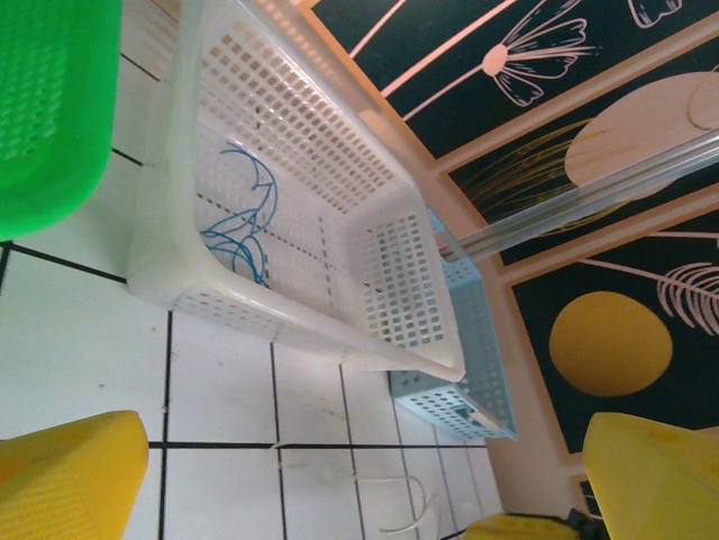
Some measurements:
Q1. how far to the blue basket at <470, 407> from the fingertips
In millimeters, please.
A1. 449 mm.

Q2. To reach the green basket at <58, 44>, how far do I go left or right, up or down, forward or back (millimeters)?
A2. Left: 146 mm, up: 76 mm, forward: 168 mm.

Q3. Give me the side offset to the white basket at <357, 295>, measured from the fingertips. In millimeters, please.
A3. Left: 3 mm.

Q4. would 500 mm of forward travel leave the gripper short of the white basket at <357, 295>
Reply YES or NO.
A4. NO.

